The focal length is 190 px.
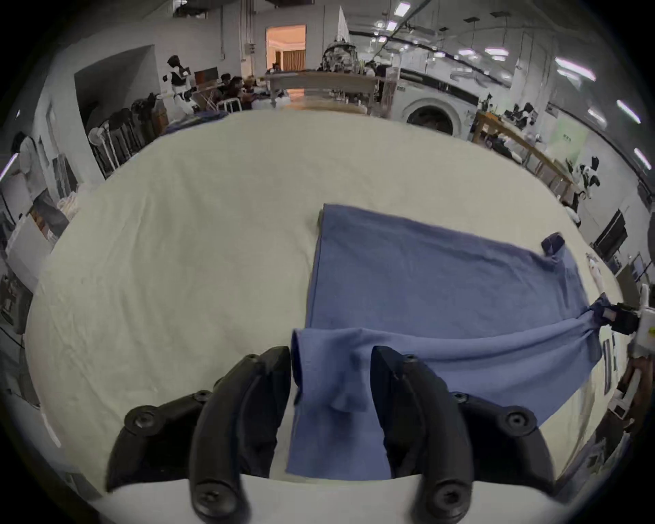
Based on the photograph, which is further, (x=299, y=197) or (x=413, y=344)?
(x=299, y=197)

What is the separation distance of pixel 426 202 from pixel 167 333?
0.387 m

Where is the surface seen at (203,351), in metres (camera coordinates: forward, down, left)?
(0.137, 0.079, 0.110)

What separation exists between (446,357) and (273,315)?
0.163 m

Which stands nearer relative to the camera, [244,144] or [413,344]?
[413,344]

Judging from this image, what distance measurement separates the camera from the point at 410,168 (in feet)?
1.167

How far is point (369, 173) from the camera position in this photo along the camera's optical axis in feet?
1.044

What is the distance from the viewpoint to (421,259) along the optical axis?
0.207m

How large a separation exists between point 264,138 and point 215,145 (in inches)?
4.96

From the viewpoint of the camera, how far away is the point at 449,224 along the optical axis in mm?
257

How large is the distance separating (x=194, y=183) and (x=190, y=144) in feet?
0.909

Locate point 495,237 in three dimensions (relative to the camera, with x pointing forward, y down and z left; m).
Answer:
(0.256, -0.044, -0.292)

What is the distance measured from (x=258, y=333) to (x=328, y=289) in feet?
0.245

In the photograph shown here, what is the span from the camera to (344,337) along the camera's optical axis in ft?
0.455

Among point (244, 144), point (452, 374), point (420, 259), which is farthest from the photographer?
point (244, 144)

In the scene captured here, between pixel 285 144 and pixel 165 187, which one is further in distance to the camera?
pixel 285 144

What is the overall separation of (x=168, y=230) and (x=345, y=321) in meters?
0.260

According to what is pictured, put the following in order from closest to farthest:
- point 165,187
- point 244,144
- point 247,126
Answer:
point 165,187, point 244,144, point 247,126

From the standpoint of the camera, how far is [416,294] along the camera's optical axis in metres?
0.185

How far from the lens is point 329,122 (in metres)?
0.520

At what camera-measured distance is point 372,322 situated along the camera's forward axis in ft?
0.547

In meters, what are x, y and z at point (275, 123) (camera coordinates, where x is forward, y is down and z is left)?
(0.493, -0.437, 0.166)

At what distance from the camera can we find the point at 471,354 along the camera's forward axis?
14.0 cm
